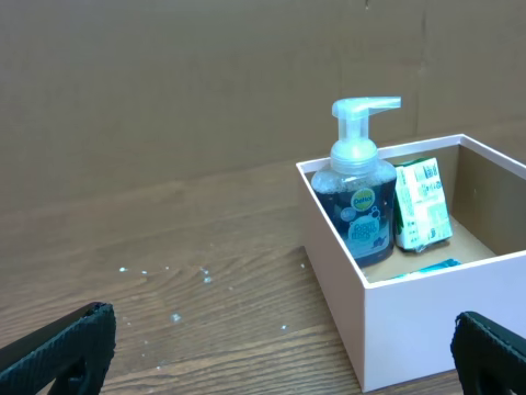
Determine if the end effector, advanced 50cm along its pointing direction, would still be short of the bottle. Return a boolean.

false

Which way should the end effector shift to line up with the bottle, left or right?

right

